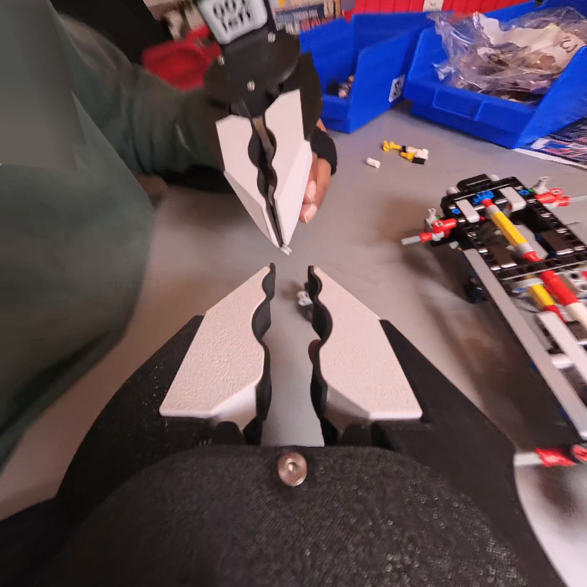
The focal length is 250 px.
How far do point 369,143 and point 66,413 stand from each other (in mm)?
482

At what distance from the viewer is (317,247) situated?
26.7cm

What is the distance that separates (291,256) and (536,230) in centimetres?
19.7

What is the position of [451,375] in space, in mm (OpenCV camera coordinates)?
(109, 57, 175)

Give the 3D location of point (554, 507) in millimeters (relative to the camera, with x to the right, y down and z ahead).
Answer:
(134, 110, 130)

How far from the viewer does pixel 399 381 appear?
7.1 centimetres

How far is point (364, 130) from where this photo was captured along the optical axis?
1.391ft

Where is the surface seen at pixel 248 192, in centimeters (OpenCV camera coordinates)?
(-2.8, -6.4, 15.9)

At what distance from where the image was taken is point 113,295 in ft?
0.789

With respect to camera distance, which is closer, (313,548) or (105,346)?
(313,548)

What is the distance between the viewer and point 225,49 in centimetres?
18.6

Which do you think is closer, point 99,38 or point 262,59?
point 262,59

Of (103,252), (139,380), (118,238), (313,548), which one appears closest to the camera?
(313,548)

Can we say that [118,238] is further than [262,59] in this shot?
Yes

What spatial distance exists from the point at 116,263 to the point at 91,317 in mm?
63

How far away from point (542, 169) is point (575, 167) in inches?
1.41

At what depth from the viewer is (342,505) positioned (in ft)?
0.148

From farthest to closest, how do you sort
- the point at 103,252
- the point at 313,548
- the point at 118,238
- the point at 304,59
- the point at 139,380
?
the point at 118,238
the point at 103,252
the point at 304,59
the point at 139,380
the point at 313,548

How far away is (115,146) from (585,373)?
48.8 cm

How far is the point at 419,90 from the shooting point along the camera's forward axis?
1.278 ft

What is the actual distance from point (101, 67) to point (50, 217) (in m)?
0.226

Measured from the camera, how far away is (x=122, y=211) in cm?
27.9

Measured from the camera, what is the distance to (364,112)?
16.18 inches
